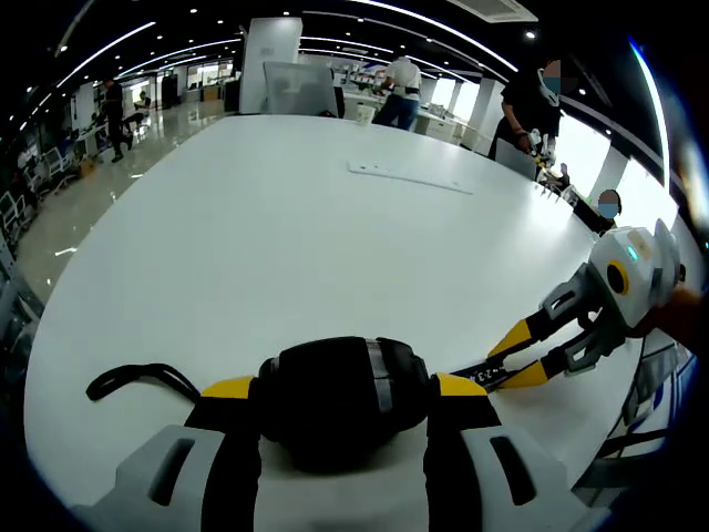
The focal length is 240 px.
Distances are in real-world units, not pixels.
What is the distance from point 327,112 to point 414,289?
1.20 m

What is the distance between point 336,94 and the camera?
2.04m

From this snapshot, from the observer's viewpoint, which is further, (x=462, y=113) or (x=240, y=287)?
(x=462, y=113)

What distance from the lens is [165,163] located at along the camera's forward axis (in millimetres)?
384

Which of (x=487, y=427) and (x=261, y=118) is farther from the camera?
(x=261, y=118)

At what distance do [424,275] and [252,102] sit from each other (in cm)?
534.4

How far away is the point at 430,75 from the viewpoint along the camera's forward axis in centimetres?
445.3

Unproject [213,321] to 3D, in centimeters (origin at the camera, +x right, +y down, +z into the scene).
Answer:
(-11.7, 4.4, 17.2)

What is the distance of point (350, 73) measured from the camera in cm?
414.8

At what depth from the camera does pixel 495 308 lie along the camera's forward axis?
0.24 m

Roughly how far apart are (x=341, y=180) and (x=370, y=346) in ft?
1.17

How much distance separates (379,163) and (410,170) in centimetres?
7.6

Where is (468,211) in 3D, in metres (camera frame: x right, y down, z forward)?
(0.235, -0.117, 0.415)

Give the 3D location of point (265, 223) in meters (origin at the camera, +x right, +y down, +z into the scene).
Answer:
(-0.105, -0.057, 0.272)

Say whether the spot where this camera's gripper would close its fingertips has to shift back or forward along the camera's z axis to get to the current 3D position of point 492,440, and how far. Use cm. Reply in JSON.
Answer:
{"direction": "back", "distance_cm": 6.6}

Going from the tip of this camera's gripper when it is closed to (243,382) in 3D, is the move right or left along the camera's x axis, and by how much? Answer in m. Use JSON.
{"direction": "left", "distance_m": 0.052}

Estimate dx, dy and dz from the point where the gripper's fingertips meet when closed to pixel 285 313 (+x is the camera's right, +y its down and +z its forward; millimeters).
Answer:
(-59, -21, 79)

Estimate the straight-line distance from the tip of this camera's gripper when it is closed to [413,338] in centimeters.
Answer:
9.8

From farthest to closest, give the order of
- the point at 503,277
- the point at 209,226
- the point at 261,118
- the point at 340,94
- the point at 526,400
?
the point at 340,94 → the point at 261,118 → the point at 503,277 → the point at 209,226 → the point at 526,400

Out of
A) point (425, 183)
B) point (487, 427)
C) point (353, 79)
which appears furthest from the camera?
point (353, 79)

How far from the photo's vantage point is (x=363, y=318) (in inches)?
8.04

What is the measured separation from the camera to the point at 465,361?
0.19 metres

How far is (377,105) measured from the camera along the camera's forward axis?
240.2 cm

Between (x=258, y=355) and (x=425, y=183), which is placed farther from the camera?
(x=425, y=183)

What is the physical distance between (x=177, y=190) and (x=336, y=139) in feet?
1.48

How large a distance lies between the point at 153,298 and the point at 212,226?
11.9 cm

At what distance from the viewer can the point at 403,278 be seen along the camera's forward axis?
0.25 meters
